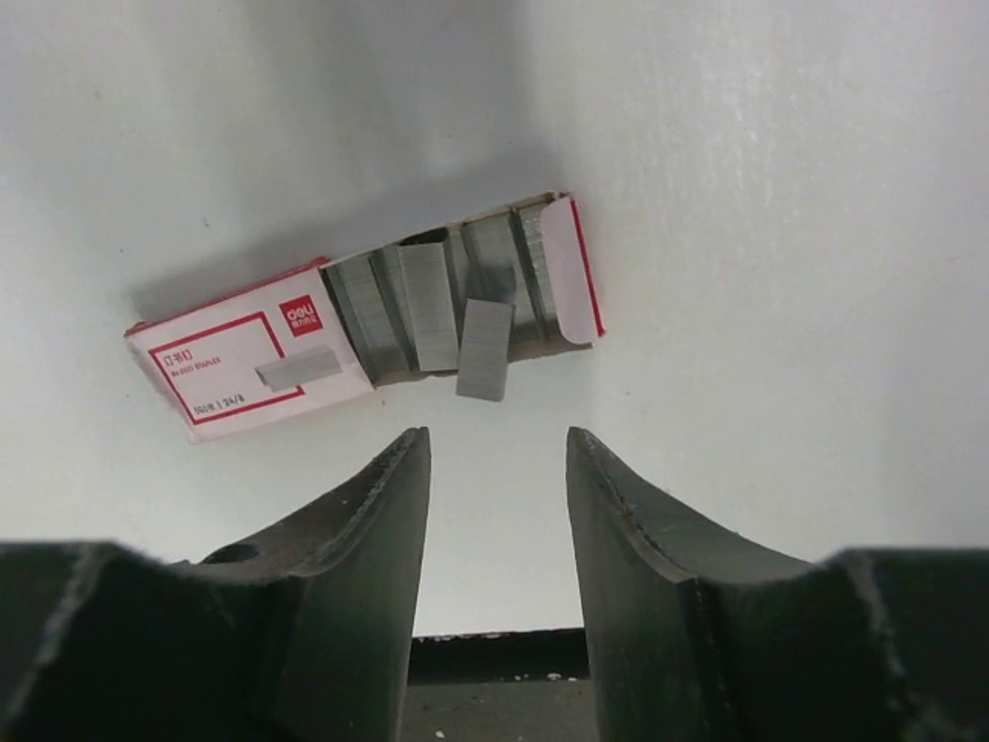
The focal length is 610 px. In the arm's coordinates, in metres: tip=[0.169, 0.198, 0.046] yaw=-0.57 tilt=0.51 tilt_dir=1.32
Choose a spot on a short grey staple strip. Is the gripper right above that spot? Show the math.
Short grey staple strip: at (482, 377)
Going straight down, the gripper lands at: (516, 389)
Gap right in the image ~ -0.008 m
Gap up in the image ~ 0.008 m
Image right, in the arm's axes = (cos(yaw), sin(yaw)) = (cos(-0.57), sin(-0.57)) = (0.842, -0.540)
Image up, in the arm's axes = (-sin(yaw), cos(yaw)) = (0.540, 0.842)
Move = gap right * image right + gap up * image up = -0.008 * (0.842, -0.540) + 0.008 * (0.540, 0.842) = (-0.002, 0.011) m
Target = tip + move = (0.169, 0.198) + (-0.002, 0.011) = (0.167, 0.209) m
Distance to move = sqrt((-0.002)**2 + 0.011**2) = 0.011 m
Lined up (within 0.02 m)? 0.011 < 0.02, so yes
